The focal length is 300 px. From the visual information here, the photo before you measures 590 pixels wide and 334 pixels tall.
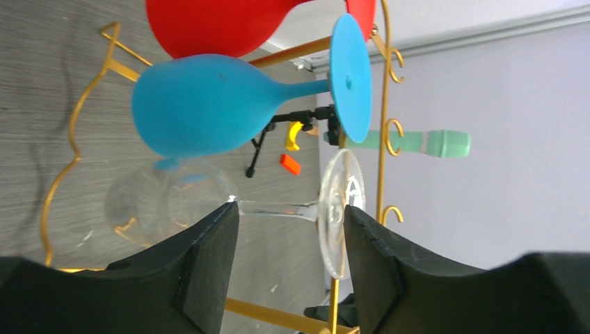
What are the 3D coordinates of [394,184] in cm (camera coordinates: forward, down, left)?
(86.3, 4.6, -28.7)

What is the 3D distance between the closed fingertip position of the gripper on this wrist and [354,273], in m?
0.048

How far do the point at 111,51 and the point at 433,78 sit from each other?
0.742 m

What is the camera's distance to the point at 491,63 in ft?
2.425

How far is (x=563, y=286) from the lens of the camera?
32mm

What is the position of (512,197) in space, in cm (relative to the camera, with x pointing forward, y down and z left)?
(73.7, 7.3, -53.9)

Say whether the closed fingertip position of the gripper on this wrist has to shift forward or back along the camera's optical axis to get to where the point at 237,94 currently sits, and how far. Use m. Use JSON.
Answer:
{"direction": "forward", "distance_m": 0.059}

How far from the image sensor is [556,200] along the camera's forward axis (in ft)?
2.289

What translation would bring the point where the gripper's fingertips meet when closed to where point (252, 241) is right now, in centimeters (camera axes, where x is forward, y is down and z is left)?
(48.7, 13.7, 8.6)

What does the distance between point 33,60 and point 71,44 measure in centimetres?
4.6

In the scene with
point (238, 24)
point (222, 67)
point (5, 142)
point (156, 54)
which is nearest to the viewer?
point (222, 67)

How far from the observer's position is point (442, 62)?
30.96 inches

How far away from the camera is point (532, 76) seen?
0.704 m

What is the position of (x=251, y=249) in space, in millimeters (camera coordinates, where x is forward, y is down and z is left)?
(632, 172, 92)

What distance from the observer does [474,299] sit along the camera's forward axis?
45mm

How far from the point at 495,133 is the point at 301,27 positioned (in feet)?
1.779

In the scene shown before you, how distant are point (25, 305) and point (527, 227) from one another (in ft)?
3.039

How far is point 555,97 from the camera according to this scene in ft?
2.253

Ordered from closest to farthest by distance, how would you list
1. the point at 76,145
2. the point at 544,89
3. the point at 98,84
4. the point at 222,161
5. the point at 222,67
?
the point at 222,67, the point at 76,145, the point at 98,84, the point at 222,161, the point at 544,89

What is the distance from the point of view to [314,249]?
0.896m

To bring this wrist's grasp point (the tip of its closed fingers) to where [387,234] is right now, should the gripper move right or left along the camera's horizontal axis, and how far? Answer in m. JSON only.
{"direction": "right", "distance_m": 0.033}

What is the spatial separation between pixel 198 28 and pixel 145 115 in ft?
0.262

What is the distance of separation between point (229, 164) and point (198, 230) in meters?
0.486

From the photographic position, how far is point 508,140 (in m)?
0.733

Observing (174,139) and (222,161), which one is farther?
(222,161)

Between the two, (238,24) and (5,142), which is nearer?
(238,24)

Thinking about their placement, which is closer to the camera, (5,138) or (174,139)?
(174,139)
